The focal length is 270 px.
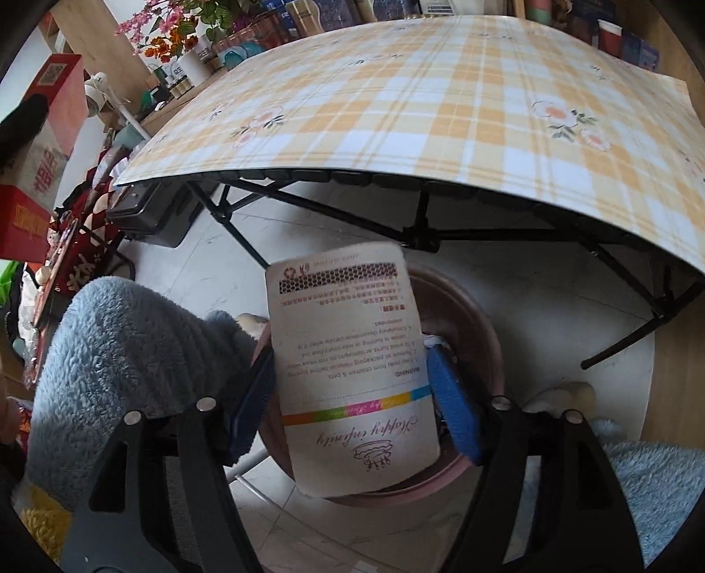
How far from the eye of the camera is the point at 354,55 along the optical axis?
27.5 cm

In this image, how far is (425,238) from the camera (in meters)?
0.325

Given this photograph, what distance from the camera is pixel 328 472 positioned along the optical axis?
0.320 feet

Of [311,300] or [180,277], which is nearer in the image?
[311,300]

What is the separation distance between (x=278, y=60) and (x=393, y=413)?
60.2 cm

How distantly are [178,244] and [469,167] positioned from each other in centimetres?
122.5

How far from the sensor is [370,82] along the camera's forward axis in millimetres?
207

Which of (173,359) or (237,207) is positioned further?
(237,207)

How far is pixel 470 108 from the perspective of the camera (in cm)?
15.3

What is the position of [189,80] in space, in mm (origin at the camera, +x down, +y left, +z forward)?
(-1008, 817, 882)

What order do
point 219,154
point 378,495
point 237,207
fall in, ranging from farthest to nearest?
point 237,207 → point 219,154 → point 378,495

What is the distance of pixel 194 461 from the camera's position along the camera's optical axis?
0.046 metres

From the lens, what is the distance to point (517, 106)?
0.474ft

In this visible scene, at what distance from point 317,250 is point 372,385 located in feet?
2.250

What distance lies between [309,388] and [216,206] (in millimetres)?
488

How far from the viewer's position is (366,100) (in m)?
0.189

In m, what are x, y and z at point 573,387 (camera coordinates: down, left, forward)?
(0.210, -0.442, 0.381)
